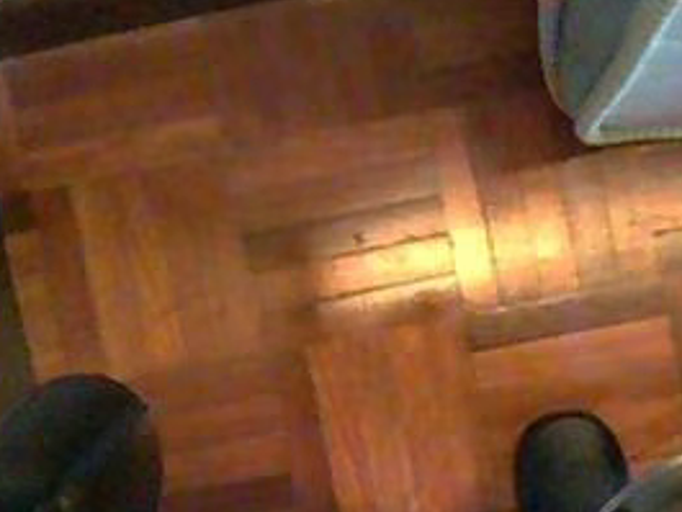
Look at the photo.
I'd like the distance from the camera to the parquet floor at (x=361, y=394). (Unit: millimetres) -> 650
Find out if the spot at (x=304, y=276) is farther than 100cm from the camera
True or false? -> false
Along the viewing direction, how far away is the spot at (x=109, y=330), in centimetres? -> 66.8
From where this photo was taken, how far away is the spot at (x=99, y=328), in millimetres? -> 668
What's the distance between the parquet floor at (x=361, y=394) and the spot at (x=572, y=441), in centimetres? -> 13.3
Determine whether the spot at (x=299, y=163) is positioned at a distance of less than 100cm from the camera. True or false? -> true
